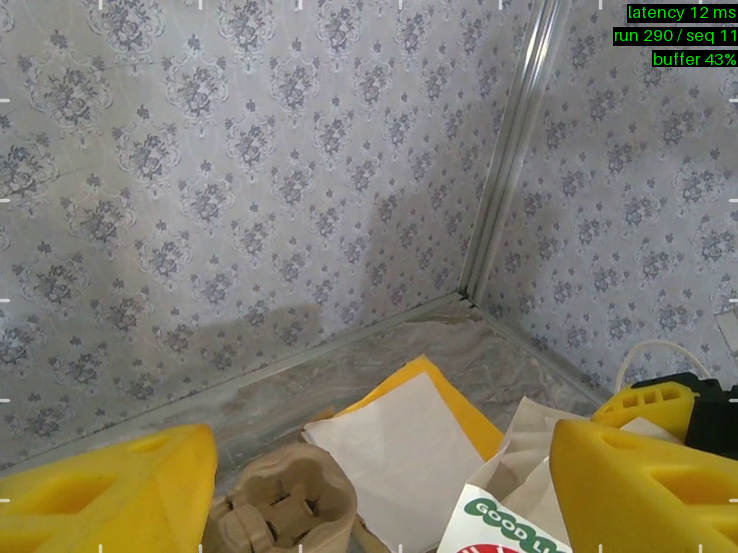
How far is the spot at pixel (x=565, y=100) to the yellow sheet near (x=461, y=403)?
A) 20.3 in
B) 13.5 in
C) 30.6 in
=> A) 20.3 in
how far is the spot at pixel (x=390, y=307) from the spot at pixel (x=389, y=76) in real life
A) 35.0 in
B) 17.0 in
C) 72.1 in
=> B) 17.0 in
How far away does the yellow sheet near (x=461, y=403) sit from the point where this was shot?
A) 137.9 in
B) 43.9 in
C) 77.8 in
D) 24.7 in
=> D) 24.7 in
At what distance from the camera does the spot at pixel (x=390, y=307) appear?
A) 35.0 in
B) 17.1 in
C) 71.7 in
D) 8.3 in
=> A) 35.0 in
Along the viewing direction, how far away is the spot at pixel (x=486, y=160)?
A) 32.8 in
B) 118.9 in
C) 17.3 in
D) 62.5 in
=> A) 32.8 in
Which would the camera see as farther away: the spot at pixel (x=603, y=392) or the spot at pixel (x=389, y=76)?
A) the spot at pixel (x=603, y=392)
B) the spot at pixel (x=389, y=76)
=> A) the spot at pixel (x=603, y=392)
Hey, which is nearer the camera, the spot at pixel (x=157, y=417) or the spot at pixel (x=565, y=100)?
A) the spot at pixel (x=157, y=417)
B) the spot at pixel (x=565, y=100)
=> A) the spot at pixel (x=157, y=417)
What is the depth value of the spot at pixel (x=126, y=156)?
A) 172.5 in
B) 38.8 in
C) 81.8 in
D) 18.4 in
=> D) 18.4 in
